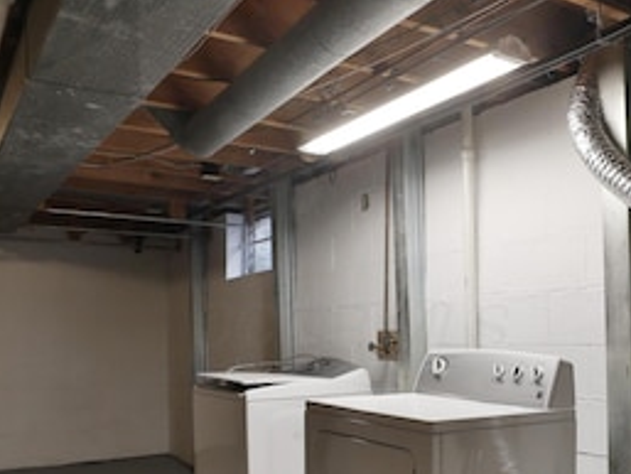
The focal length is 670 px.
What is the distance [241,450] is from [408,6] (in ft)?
7.04

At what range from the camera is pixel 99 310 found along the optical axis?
6723 mm

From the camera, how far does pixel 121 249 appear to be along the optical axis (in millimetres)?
6923

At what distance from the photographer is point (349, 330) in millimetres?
3953

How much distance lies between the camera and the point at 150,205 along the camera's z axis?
629cm

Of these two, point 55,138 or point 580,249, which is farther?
point 55,138

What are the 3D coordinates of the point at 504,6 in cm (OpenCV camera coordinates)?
(65, -76, 234)

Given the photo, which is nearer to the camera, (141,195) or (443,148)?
(443,148)

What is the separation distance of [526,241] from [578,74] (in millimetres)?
688

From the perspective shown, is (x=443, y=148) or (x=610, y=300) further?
(x=443, y=148)

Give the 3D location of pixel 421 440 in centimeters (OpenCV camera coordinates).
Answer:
(33, 64, 201)

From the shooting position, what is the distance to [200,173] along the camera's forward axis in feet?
16.2

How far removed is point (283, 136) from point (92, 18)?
202 cm

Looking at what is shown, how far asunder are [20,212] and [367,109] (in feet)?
9.72

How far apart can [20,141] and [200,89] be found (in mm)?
860

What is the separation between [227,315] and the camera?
5699mm

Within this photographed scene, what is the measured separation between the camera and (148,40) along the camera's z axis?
2189mm

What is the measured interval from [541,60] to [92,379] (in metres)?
5.42

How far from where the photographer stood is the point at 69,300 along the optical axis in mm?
6610

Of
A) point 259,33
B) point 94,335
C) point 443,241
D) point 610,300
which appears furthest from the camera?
point 94,335

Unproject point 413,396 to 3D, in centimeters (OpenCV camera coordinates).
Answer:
(42, 68, 272)

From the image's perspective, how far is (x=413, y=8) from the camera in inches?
79.3

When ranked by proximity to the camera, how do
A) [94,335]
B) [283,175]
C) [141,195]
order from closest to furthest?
[283,175], [141,195], [94,335]
